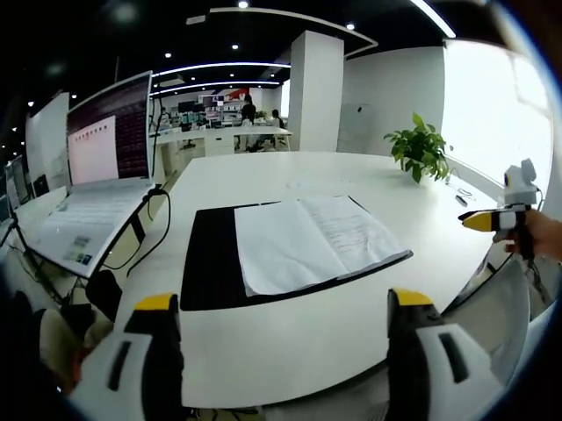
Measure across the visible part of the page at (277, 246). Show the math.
Actual size ≈ 18.4 cm
Endpoints: (239, 254), (324, 237)
Size in pixels = sqrt((324 - 239)^2 + (254 - 237)^2) = 87 px
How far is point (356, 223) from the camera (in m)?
0.44
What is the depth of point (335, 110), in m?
2.73
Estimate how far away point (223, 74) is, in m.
4.93
